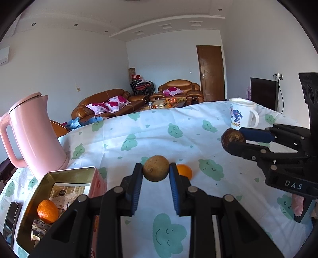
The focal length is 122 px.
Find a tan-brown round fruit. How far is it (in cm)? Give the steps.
Location: (155, 168)
Edges: (142, 167), (169, 169)
Size in the image = √((169 − 142)² + (169 − 167)²) = 27 px
Real size ≈ 2.4 cm
Depth = focal length × real size / size in the image = 122 × 2.4 / 27 = 10.8 cm
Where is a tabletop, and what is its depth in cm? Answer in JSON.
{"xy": [179, 127], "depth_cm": 39.1}
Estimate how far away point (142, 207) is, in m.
0.163
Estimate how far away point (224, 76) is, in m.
3.352
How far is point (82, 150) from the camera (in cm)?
33.5
